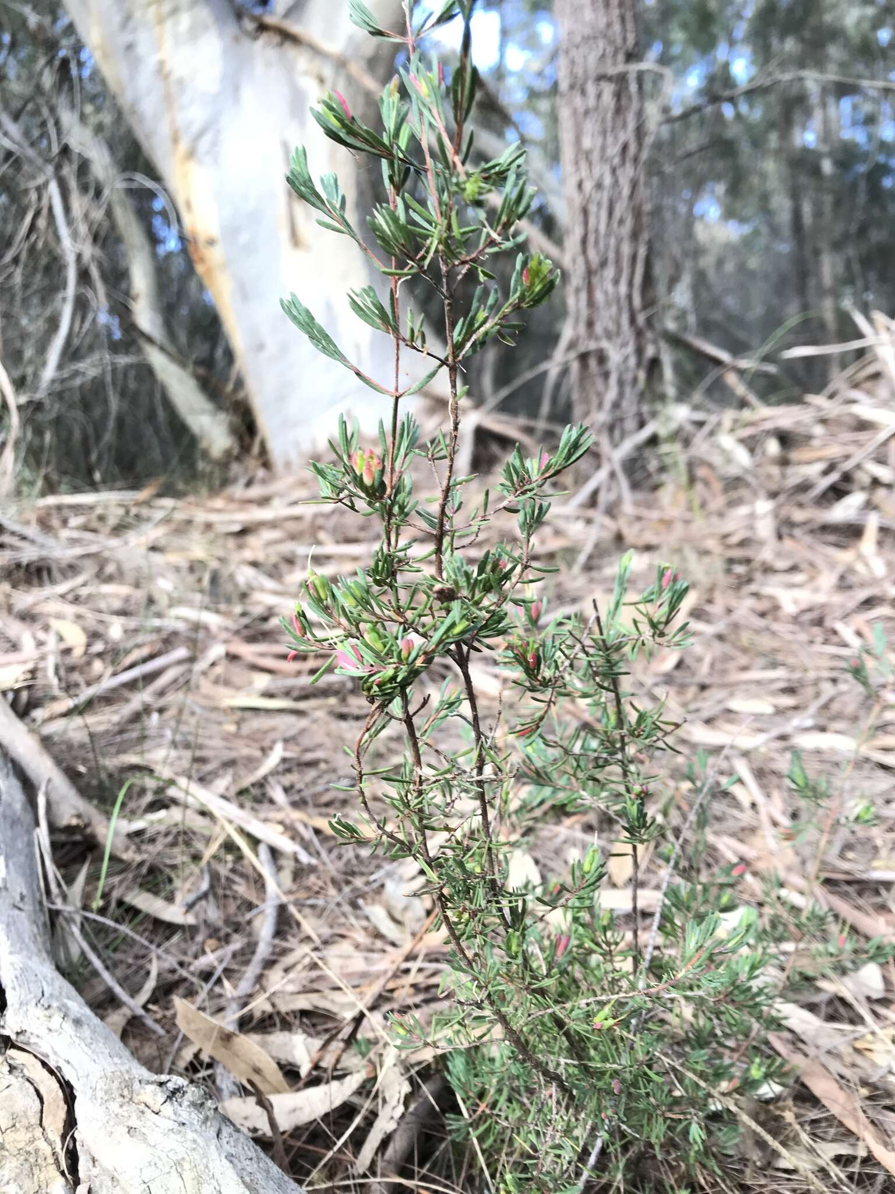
Q1. Tell me: the surface at (x=608, y=659) or the surface at (x=452, y=160), which is nearer the camera?
(a) the surface at (x=452, y=160)
(b) the surface at (x=608, y=659)
A1. (a)

Q2. Estimate the distance from the camera to the slender twig at (x=628, y=789).
(a) 46.0 centimeters
(b) 25.5 centimeters
(c) 149.7 centimeters
(d) 83.0 centimeters
A2. (a)

Q3. Estimate depth: the surface at (x=104, y=930).
(a) 35.0 centimeters
(b) 66.4 centimeters
A3. (b)

Q4. What's the 3D distance the slender twig at (x=628, y=789) to the surface at (x=452, y=160)?
(a) 59.2 centimeters
(b) 124.1 centimeters
(c) 28.3 centimeters
A4. (c)

Q5. How far does the surface at (x=573, y=638) lie from the point of view of this shot?
(a) 183.2 centimeters
(b) 90.2 centimeters
(c) 372.1 centimeters
(d) 44.4 centimeters
A5. (d)

Q6. What's the as-the-crow-flies distance from the surface at (x=573, y=638) to the surface at (x=104, y=930)?
(a) 20.9 centimeters
(b) 41.7 centimeters
(c) 83.3 centimeters
A6. (b)

